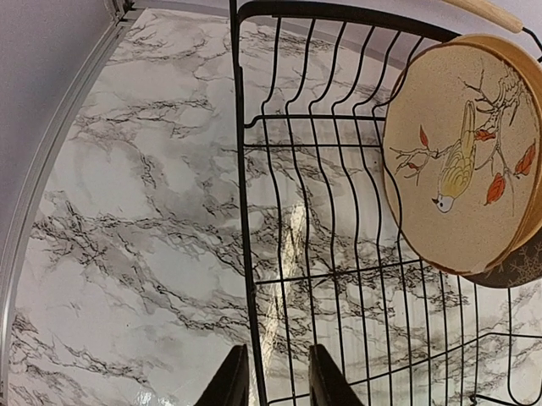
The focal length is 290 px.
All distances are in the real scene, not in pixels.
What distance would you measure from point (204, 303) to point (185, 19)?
0.384 m

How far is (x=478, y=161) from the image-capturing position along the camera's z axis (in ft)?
0.619

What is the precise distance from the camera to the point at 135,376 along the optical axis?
0.770 feet

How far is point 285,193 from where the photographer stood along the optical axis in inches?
11.86

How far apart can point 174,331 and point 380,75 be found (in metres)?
0.416

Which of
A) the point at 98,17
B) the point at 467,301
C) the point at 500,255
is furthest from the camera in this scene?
the point at 98,17

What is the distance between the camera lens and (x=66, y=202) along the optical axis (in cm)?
26.4

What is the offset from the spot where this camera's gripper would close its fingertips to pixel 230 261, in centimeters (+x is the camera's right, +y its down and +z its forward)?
(-4.6, -0.1, 18.4)

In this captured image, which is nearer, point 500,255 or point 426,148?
point 500,255

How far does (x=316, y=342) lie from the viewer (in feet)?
0.860

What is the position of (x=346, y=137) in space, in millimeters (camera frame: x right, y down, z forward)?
(85, -85, 328)

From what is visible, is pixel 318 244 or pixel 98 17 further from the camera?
pixel 98 17

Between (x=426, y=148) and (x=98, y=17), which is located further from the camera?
(x=98, y=17)

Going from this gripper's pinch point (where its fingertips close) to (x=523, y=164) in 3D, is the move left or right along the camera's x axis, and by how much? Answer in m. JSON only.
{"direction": "right", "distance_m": 0.167}

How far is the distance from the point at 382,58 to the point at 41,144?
1.665 ft

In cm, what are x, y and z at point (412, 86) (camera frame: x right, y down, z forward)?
(13.5, -12.1, 24.4)

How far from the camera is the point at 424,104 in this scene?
9.36 inches

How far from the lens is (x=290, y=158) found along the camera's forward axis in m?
0.311

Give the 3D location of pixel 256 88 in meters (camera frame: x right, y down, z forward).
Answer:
(-0.024, -0.146, 0.327)

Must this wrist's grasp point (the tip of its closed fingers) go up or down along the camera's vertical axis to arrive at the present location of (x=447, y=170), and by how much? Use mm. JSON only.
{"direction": "up", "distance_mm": 88}

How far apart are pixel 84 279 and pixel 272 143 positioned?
0.255 meters

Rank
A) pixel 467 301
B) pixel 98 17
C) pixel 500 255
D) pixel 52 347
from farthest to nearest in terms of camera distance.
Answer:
pixel 98 17
pixel 467 301
pixel 52 347
pixel 500 255

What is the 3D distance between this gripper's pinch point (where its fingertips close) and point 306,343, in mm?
196

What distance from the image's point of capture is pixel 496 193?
0.172 metres

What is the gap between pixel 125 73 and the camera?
30.9 cm

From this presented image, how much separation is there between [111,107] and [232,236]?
0.719ft

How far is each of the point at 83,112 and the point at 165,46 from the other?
0.140 metres
